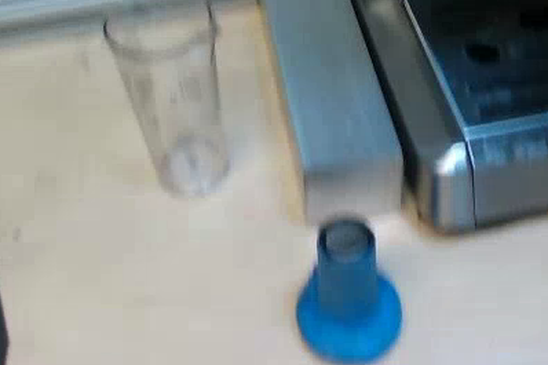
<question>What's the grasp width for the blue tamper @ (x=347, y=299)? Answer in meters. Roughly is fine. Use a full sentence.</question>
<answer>A grasp on the blue tamper @ (x=347, y=299) requires a jaw opening of about 0.05 m.</answer>
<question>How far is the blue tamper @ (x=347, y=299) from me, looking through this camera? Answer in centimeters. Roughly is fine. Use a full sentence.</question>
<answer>The blue tamper @ (x=347, y=299) sits 38 cm from the camera.</answer>
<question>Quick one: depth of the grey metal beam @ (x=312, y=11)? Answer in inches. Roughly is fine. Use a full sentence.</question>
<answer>From the viewpoint of this photo, the grey metal beam @ (x=312, y=11) is 19 in away.</answer>
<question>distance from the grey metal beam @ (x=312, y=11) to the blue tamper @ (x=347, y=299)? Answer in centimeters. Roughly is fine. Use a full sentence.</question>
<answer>The distance from the grey metal beam @ (x=312, y=11) to the blue tamper @ (x=347, y=299) is 18 cm.</answer>
